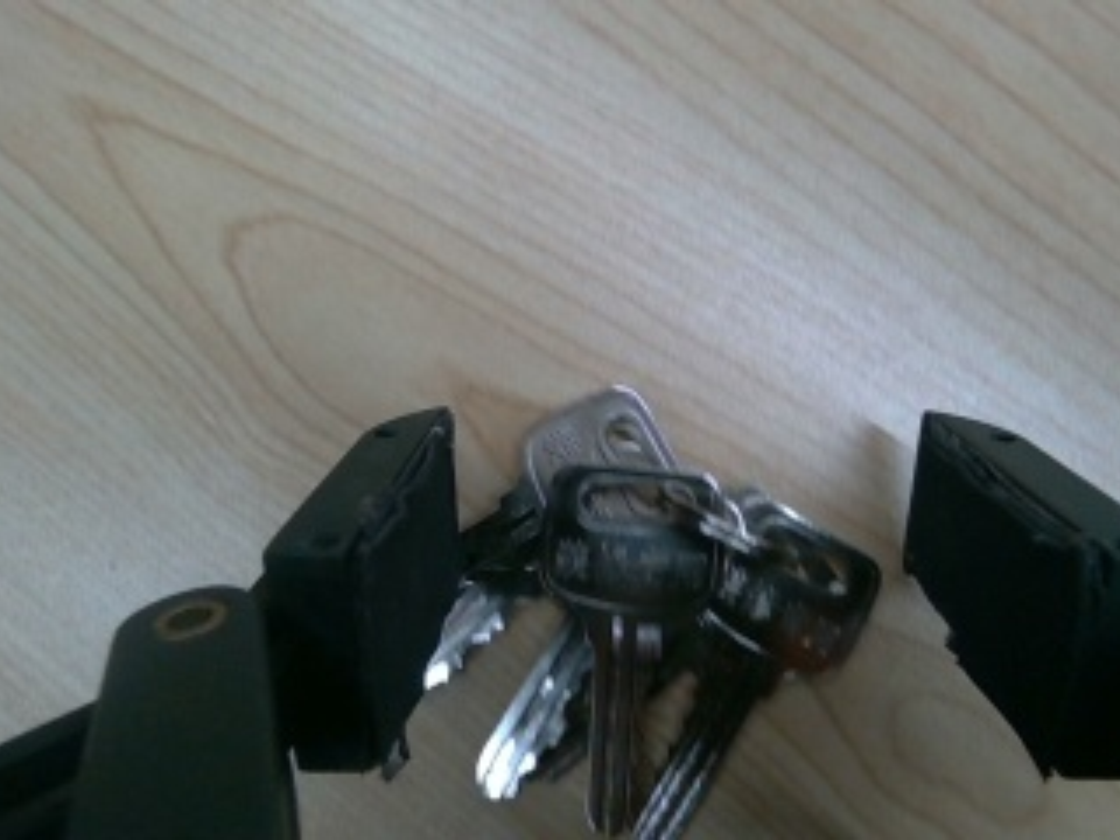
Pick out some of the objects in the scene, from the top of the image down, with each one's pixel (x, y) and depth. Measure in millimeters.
metal key: [617, 425], 111 mm
metal key: [624, 551], 107 mm
metal key: [803, 596], 107 mm
metal key: [533, 722], 109 mm

